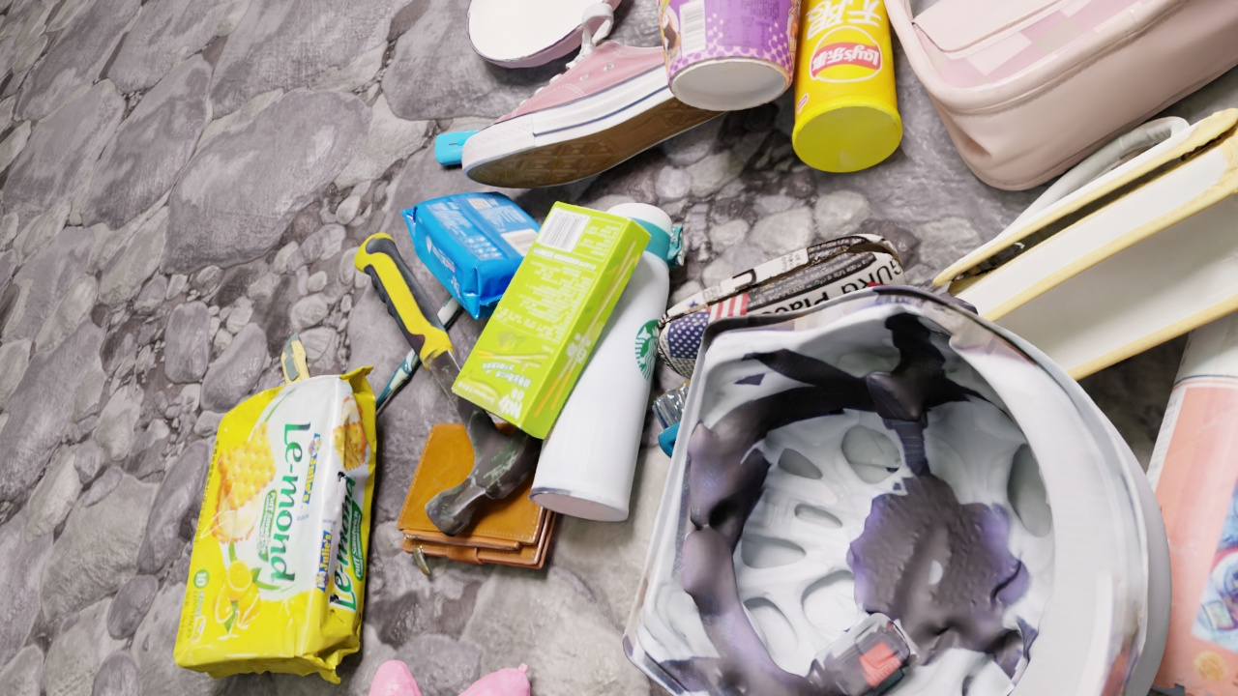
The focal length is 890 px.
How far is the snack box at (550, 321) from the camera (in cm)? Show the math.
Opposite edges: (613, 212), (497, 419)
True span across the view ≈ 16.2 cm
Apparent span = sqrt((613 - 497)^2 + (419 - 212)^2) = 237 px
Depth = focal length * true span / apparent span = 890 * 16.2 / 237 = 60.8 cm
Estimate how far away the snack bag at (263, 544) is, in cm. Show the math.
Opposite edges: (295, 380), (269, 673)
True span across the view ≈ 23.6 cm
Apparent span = sqrt((295 - 269)^2 + (673 - 380)^2) = 294 px
Depth = focal length * true span / apparent span = 890 * 23.6 / 294 = 71.4 cm
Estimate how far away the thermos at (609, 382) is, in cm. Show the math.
Opposite edges: (651, 204), (573, 516)
True span across the view ≈ 22.6 cm
Apparent span = sqrt((651 - 573)^2 + (516 - 204)^2) = 322 px
Depth = focal length * true span / apparent span = 890 * 22.6 / 322 = 62.5 cm
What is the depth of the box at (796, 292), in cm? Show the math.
Opposite edges: (658, 349), (892, 247)
True span across the view ≈ 16.5 cm
Apparent span = sqrt((892 - 658)^2 + (349 - 247)^2) = 255 px
Depth = focal length * true span / apparent span = 890 * 16.5 / 255 = 57.6 cm
